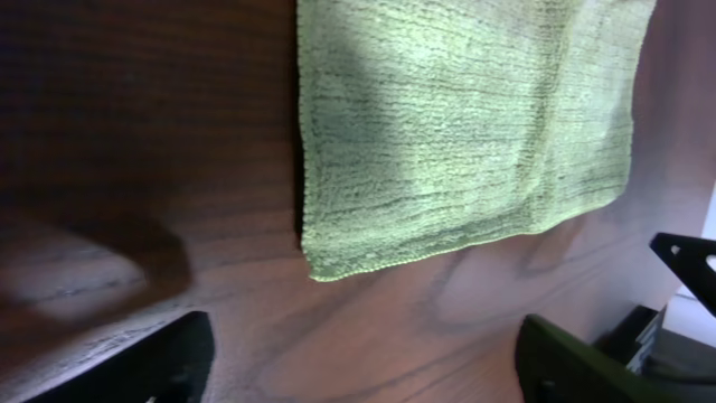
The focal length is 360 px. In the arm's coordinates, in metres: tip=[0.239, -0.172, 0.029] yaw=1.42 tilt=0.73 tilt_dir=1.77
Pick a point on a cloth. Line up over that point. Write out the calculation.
Cloth: at (459, 124)
Where the gripper would land: (281, 277)
Error right in the picture ≈ 0.087 m
Error up in the picture ≈ 0.052 m
Picture right, in the arm's axes = (cos(yaw), sin(yaw)) = (cos(1.42), sin(1.42)) = (0.150, 0.989)
Picture up, in the arm's axes = (-sin(yaw), cos(yaw)) = (-0.989, 0.150)
Move = error right · picture right + error up · picture up = 0.087 · (0.150, 0.989) + 0.052 · (-0.989, 0.150) = (-0.038, 0.094) m
Goal = tip + move = (0.239, -0.172) + (-0.038, 0.094) = (0.201, -0.078) m
Distance to move = √((-0.038)² + 0.094²) = 0.101 m
Lined up before the move (within 0.02 m)? 0.101 ≥ 0.02, so no
